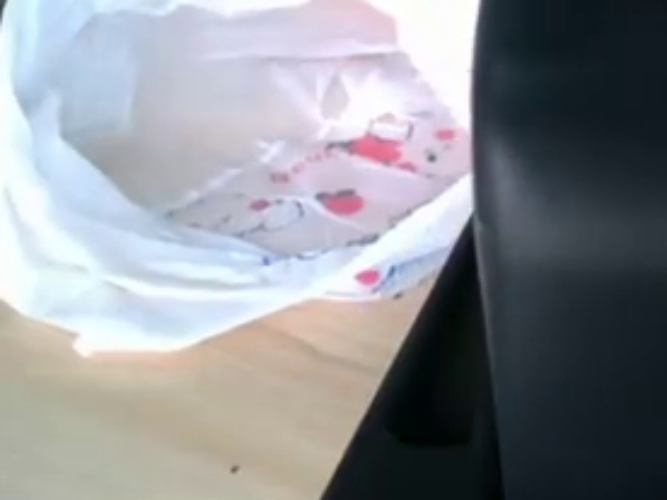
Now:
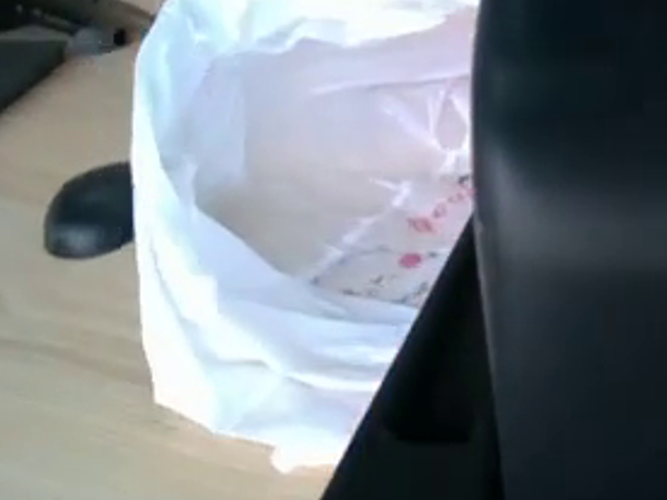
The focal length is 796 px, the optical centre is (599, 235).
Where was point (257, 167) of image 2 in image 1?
[142, 120]
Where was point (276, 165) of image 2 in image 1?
[155, 116]
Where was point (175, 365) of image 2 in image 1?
[5, 265]
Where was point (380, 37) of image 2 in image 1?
[254, 9]
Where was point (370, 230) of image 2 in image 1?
[234, 179]
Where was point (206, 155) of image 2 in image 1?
[79, 99]
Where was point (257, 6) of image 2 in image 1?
out of view
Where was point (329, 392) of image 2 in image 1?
[143, 297]
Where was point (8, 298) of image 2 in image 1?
out of view
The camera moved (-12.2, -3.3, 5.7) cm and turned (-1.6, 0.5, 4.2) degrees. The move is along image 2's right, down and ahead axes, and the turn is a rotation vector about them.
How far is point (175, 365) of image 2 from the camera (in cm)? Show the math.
Same point in image 1: (5, 265)
Lens distortion: small
Corrected for the turn = (5, 265) rotated by (1.6, -0.5, -4.2) degrees = (-2, 287)
Shift in x = -2 − 175 = -177 px
Pixels from centre = -2 − 599 = -601 px
Depth = (focal length × move right − pixels from centre × move ahead) / shift = (796 × (-12.2) − (-601) × 5.7) / (-177) = (-9711.2 − (-3425.7)) / (-177) = -6285.5 / (-177) = 35.5 cm
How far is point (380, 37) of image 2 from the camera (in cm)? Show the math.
Same point in image 1: (254, 9)
Lens distortion: small
Corrected for the turn = (254, 9) rotated by (1.6, -0.5, -4.2) degrees = (226, 10)
Shift in x = 226 − 380 = -154 px
Pixels from centre = 226 − 599 = -373 px
Depth = (focal length × move right − pixels from centre × move ahead) / shift = (796 × (-12.2) − (-373) × 5.7) / (-154) = (-9711.2 − (-2126.1)) / (-154) = -7585.1 / (-154) = 49.3 cm
